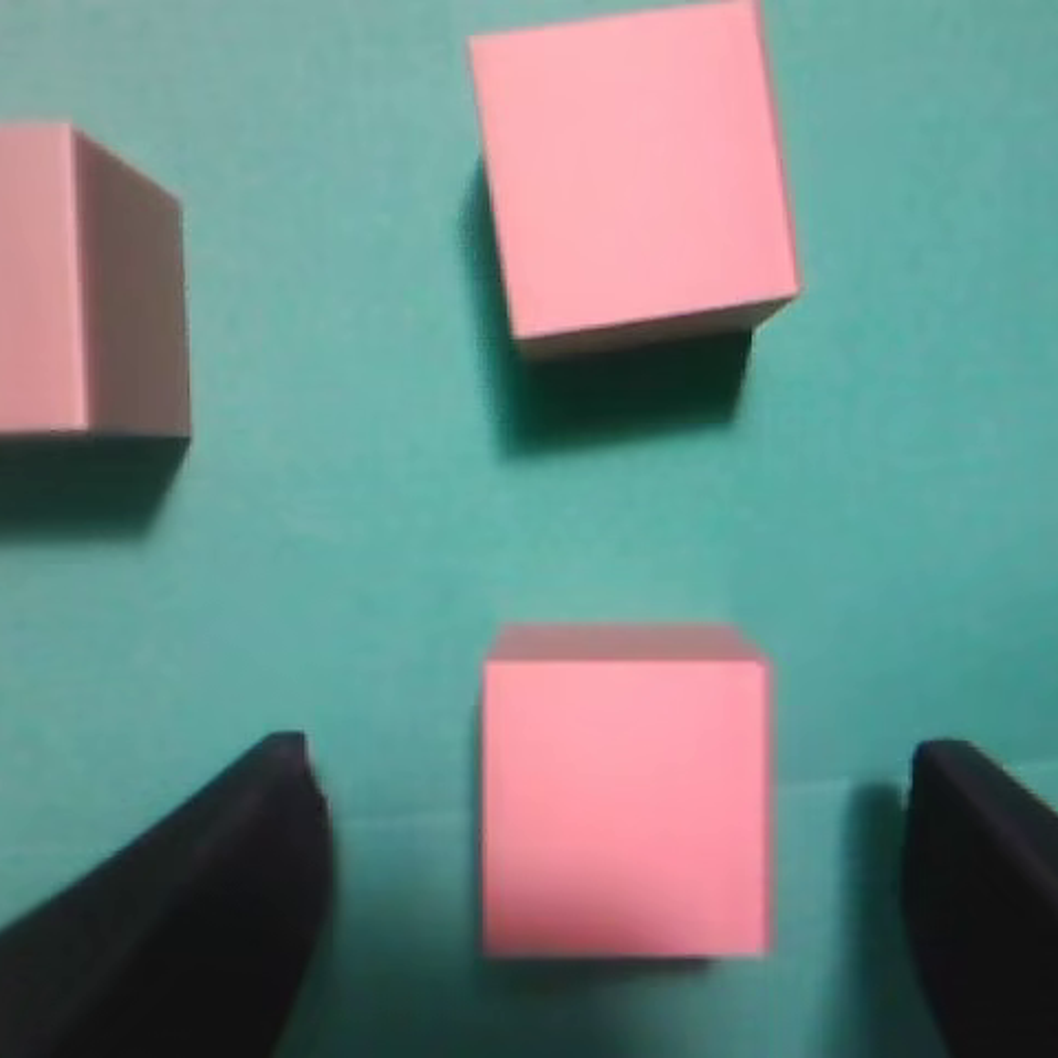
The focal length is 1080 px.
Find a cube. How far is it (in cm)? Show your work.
Position in the image: (627, 732)
Endpoints: (483, 792), (770, 792)
Size in the image = 770 - 483 = 287 px
Physical size ~ 3.0 cm
Distance from the camera = focal length * physical size / size in the image = 1080 * 3.0 / 287 = 11.3 cm
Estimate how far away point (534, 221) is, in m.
0.11
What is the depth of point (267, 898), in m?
0.10
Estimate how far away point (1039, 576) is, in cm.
14.3
